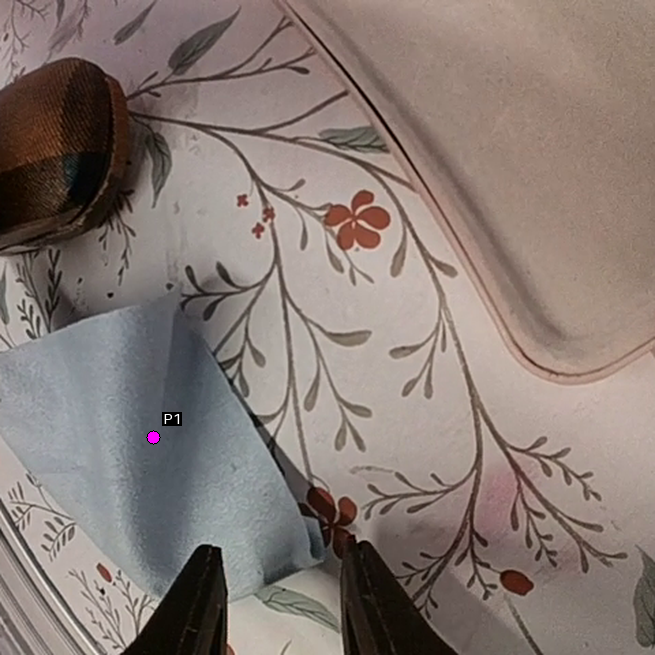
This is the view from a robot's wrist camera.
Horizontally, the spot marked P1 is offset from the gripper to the left.
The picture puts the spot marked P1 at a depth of eleven centimetres.
